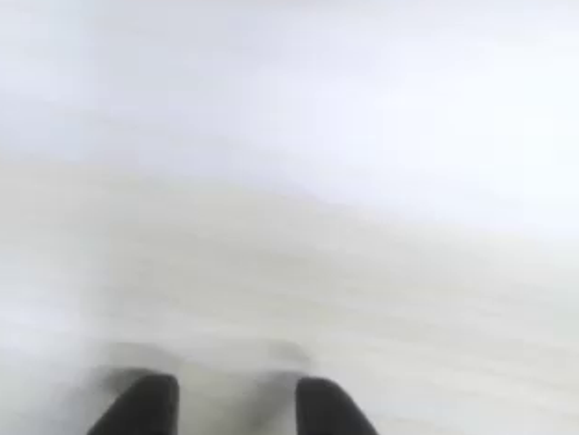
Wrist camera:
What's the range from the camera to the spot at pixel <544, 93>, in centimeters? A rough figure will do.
13 cm.
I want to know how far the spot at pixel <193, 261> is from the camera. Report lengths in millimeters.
121 mm.
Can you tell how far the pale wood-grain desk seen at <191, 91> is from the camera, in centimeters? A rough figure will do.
12 cm.
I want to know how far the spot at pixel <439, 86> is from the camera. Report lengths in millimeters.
129 mm.
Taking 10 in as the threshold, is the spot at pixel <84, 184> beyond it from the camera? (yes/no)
No.
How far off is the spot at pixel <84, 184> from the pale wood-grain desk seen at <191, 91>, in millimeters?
27 mm.
